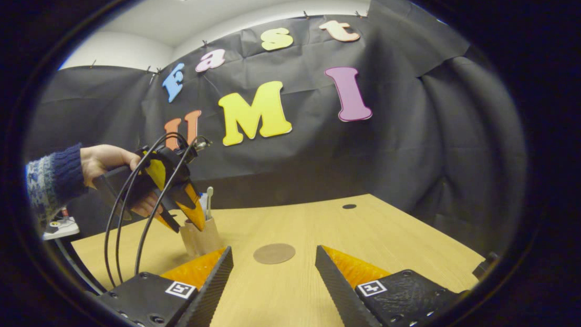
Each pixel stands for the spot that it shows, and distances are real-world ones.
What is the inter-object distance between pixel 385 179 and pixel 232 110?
0.813 metres

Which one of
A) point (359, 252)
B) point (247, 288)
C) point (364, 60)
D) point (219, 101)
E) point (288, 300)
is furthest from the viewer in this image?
point (219, 101)

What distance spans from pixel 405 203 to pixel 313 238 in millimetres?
550

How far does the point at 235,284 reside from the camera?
205 millimetres

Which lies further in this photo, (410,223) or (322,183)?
(322,183)

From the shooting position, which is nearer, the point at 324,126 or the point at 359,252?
the point at 359,252

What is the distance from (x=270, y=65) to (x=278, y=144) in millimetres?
511

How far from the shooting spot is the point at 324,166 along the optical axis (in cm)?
71.3

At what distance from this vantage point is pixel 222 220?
0.602m

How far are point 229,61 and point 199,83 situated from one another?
24.7 centimetres

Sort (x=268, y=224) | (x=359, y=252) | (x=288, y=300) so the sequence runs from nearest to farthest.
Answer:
(x=288, y=300) < (x=359, y=252) < (x=268, y=224)

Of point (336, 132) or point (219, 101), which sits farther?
point (219, 101)

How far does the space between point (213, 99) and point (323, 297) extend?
1.019 m

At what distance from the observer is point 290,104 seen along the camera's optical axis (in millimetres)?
717

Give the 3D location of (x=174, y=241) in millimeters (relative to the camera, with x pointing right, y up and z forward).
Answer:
(-359, -272, 378)

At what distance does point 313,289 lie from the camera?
0.183 metres

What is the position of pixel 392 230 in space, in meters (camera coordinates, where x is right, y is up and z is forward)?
(0.257, -0.177, 0.330)

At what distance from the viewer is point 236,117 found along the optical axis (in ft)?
2.531

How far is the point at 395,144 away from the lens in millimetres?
640

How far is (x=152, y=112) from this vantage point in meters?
0.908

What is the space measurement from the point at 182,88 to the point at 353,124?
1085 mm

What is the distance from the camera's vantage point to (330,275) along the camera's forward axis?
0.100 metres

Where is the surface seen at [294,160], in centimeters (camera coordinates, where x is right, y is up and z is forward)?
(1.7, 1.4, 72.5)
